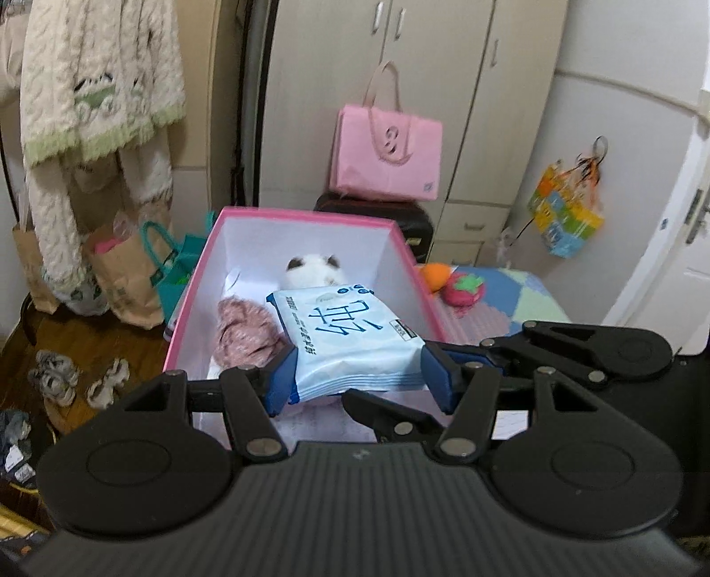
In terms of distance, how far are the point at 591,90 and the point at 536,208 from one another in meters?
0.517

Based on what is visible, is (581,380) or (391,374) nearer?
(581,380)

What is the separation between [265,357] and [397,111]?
3.075 feet

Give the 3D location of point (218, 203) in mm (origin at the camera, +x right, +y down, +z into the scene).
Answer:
(-539, -271, 1180)

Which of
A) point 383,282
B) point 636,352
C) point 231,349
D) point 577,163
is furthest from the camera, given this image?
point 577,163

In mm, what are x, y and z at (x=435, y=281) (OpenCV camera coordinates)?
(108, 10, 466)

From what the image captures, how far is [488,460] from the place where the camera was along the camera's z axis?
0.054 m

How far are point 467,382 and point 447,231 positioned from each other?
4.174 ft

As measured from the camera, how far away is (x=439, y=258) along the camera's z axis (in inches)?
55.05

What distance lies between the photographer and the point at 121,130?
57.7 centimetres

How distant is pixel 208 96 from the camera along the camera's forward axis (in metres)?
0.884

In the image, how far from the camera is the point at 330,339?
0.163 meters

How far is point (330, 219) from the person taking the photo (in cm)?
38.3

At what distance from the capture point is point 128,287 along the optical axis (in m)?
0.804

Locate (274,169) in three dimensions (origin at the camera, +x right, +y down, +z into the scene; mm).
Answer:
(-269, -332, 992)

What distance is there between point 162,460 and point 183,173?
1.202 m

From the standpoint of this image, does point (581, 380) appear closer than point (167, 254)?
Yes

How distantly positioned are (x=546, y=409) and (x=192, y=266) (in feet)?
3.444

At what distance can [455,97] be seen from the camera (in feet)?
3.185

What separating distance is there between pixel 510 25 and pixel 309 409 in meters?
1.262

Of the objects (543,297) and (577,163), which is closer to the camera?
(543,297)

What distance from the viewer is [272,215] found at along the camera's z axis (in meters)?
0.368

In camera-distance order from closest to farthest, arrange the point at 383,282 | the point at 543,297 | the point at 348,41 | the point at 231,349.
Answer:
1. the point at 231,349
2. the point at 383,282
3. the point at 543,297
4. the point at 348,41
